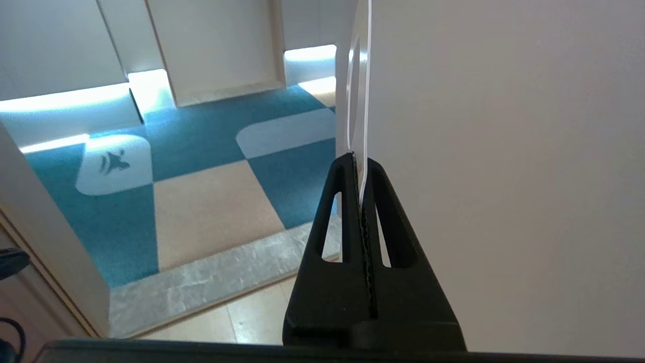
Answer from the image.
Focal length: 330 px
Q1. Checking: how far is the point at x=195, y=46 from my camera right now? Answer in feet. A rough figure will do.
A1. 8 ft.

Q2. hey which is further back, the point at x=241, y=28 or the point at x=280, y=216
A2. The point at x=241, y=28.

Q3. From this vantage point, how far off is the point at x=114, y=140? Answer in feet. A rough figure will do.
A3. 7 ft.

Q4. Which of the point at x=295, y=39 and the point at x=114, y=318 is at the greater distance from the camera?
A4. The point at x=295, y=39.

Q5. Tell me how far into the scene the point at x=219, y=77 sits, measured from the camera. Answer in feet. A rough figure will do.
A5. 9 ft.

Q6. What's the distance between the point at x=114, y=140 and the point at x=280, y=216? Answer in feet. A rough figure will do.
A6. 5 ft.

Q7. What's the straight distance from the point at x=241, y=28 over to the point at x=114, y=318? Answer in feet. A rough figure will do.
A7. 7 ft.

